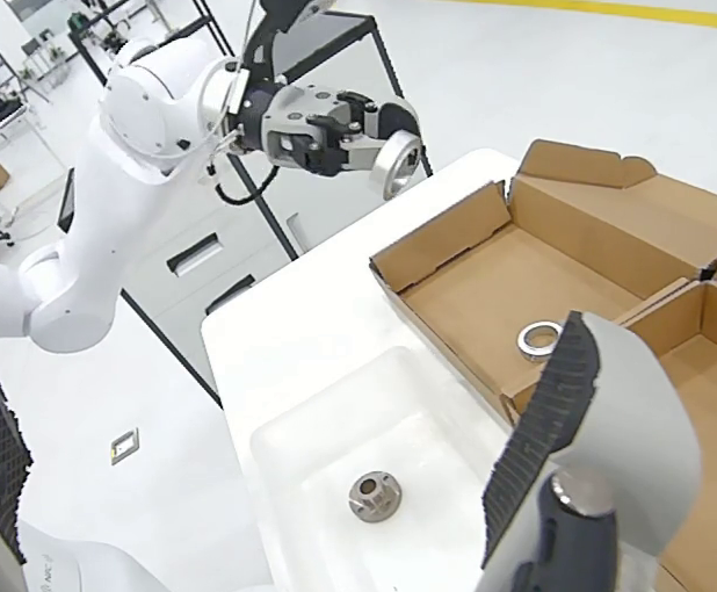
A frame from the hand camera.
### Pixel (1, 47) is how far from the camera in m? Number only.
5.32

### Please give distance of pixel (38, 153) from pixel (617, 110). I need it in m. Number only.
4.09

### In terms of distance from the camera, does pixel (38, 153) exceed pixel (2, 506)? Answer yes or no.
yes

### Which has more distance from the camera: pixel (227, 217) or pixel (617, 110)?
pixel (617, 110)

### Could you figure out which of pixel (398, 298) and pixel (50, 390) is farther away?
pixel (50, 390)

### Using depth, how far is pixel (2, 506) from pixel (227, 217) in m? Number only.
1.14

